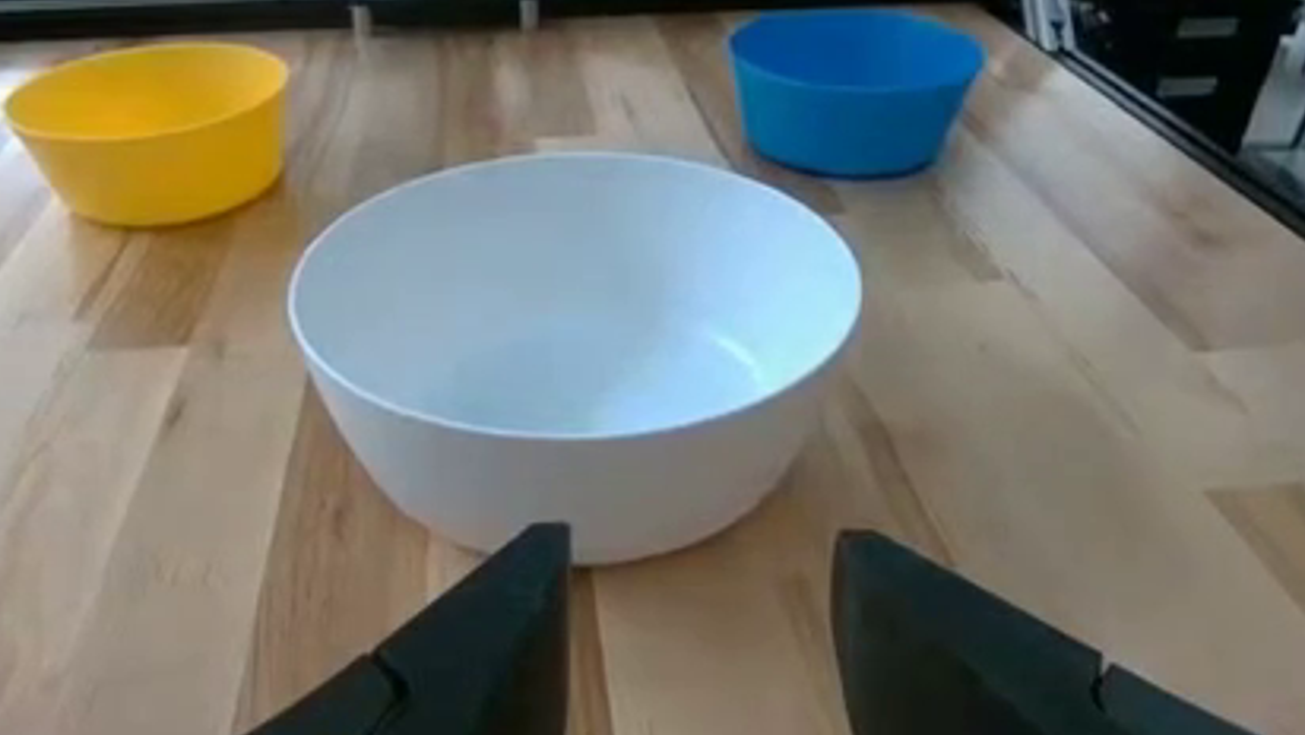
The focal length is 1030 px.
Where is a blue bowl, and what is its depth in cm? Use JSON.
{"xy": [844, 52], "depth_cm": 53.2}
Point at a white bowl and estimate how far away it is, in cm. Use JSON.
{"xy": [578, 308], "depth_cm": 36.6}
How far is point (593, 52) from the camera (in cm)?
64.6
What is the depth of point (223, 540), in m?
0.295
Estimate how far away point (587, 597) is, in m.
0.274
